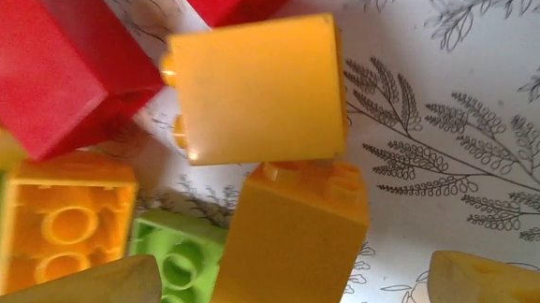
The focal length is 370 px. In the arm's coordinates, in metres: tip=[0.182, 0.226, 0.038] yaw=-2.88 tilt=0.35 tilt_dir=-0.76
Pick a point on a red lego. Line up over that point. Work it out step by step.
Red lego: at (72, 77)
Spot straight below the gripper: (294, 269)
Offset right in the image: about -0.055 m
Offset up in the image: about 0.050 m
Image right, in the arm's axes = (cos(yaw), sin(yaw)) = (cos(-2.88), sin(-2.88)) = (-0.966, -0.259)
Image up, in the arm's axes = (-sin(yaw), cos(yaw)) = (0.259, -0.966)
Move = offset right * image right + offset up * image up = -0.055 * (-0.966, -0.259) + 0.050 * (0.259, -0.966) = (0.066, -0.034) m
Target = tip + move = (0.182, 0.226) + (0.066, -0.034) = (0.248, 0.192) m
Distance to move = sqrt(0.066^2 + (-0.034)^2) = 0.074 m
Lined up already (within 0.02 m)? 0.074 >= 0.02, so no
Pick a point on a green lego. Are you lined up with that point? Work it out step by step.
Green lego: at (186, 245)
Spot straight below the gripper: (294, 269)
Offset right in the image: about -0.040 m
Offset up in the image: about -0.006 m (measured parallel to the ground, though from here the point appears above the landing spot)
Image right, in the arm's axes = (cos(yaw), sin(yaw)) = (cos(-2.88), sin(-2.88)) = (-0.966, -0.259)
Image up, in the arm's axes = (-sin(yaw), cos(yaw)) = (0.259, -0.966)
Move = offset right * image right + offset up * image up = -0.040 * (-0.966, -0.259) + (-0.006) * (0.259, -0.966) = (0.037, 0.016) m
Target = tip + move = (0.182, 0.226) + (0.037, 0.016) = (0.219, 0.242) m
Distance to move = sqrt(0.037^2 + 0.016^2) = 0.040 m
Lined up (within 0.02 m)? 0.040 >= 0.02, so no
